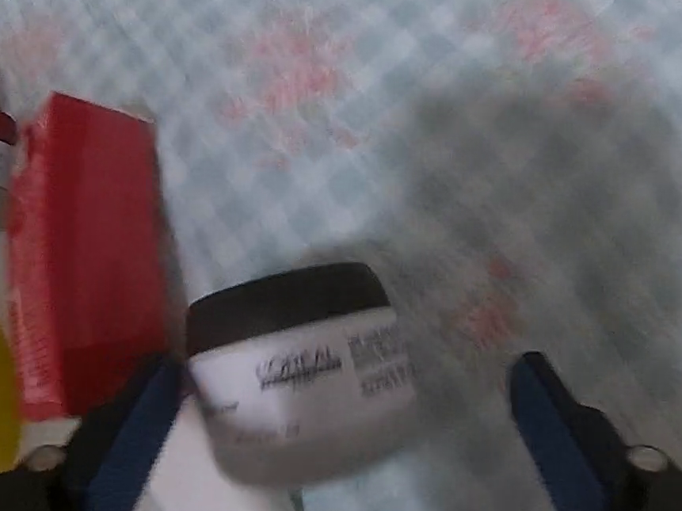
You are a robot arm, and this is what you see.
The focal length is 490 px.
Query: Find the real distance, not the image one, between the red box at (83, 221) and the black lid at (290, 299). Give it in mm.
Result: roughly 76 millimetres
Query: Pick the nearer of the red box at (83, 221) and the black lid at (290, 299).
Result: the black lid
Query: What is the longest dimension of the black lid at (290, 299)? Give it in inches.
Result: roughly 2.0 inches
